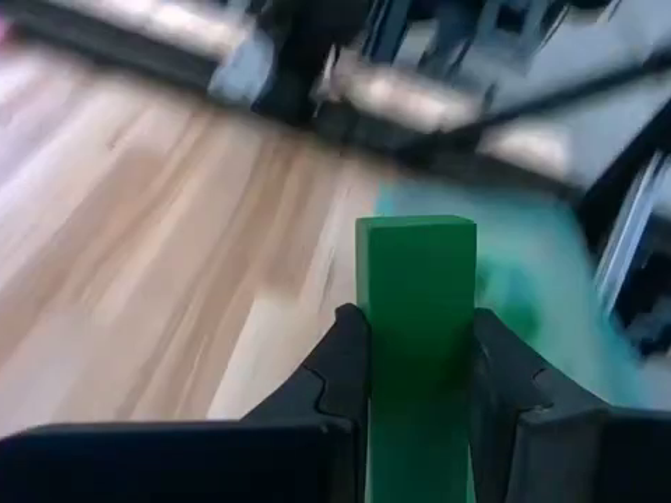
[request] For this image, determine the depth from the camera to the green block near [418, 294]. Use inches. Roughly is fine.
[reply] The camera is 4 inches from the green block near [418, 294].
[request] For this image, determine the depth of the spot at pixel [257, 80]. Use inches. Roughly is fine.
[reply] The camera is 20 inches from the spot at pixel [257, 80].
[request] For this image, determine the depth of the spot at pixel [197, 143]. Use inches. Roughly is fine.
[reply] The camera is 18 inches from the spot at pixel [197, 143].
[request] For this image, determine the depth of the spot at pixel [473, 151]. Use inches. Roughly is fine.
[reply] The camera is 20 inches from the spot at pixel [473, 151].
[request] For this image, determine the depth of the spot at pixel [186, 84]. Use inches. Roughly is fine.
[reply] The camera is 19 inches from the spot at pixel [186, 84].
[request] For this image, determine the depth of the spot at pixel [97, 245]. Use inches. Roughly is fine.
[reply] The camera is 14 inches from the spot at pixel [97, 245].
